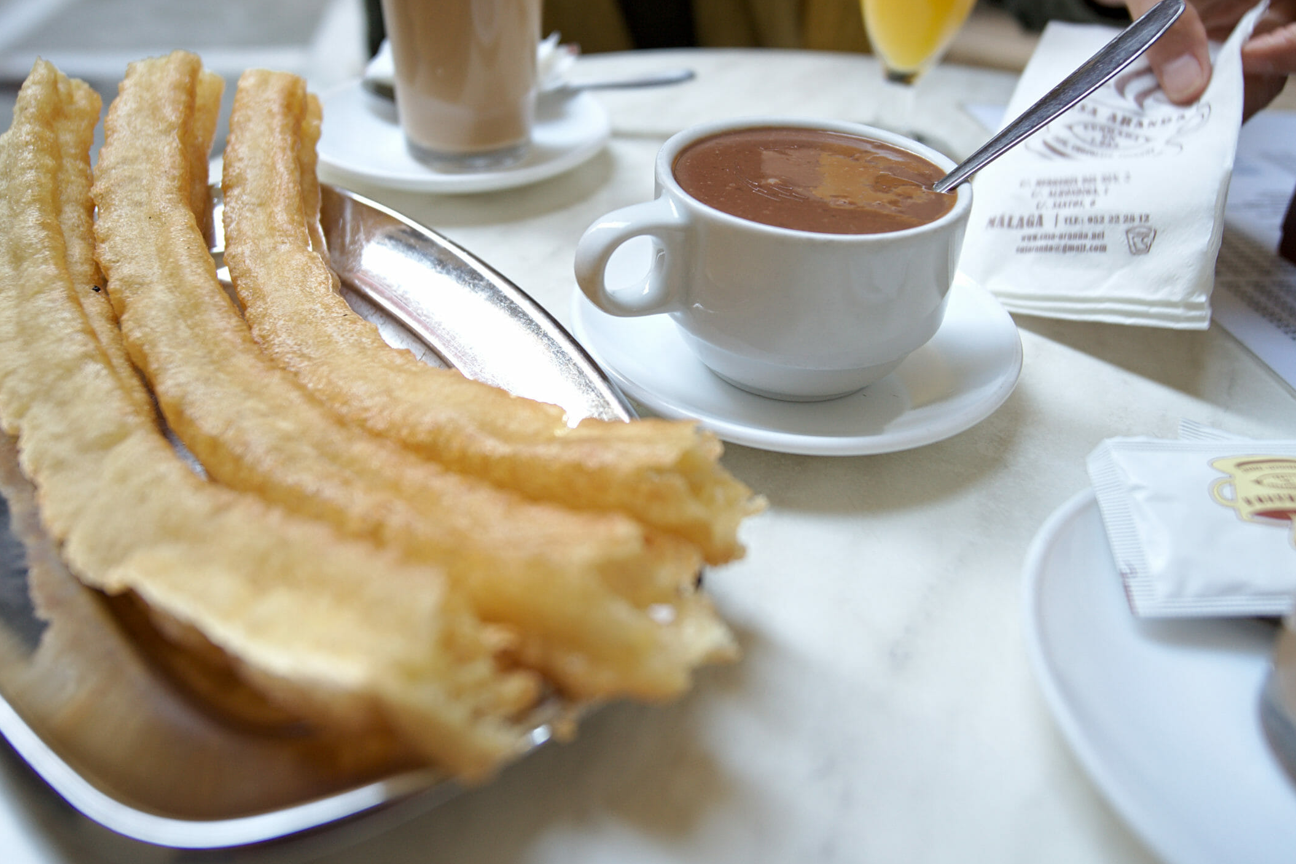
Depth-wise, which is further back, the white saucer @ <820, 427> or the white paper napkin @ <1110, 194>? The white paper napkin
Depth-wise, which is further back, the second coffee glass @ <464, 4> or pixel <682, 246>? The second coffee glass @ <464, 4>
Depth-wise, which is further back, pixel <1179, 138> or the white ceramic cup @ <782, 281>? Pixel <1179, 138>
Depth-wise, which is further back, pixel <762, 795> or pixel <1131, 223>? Pixel <1131, 223>
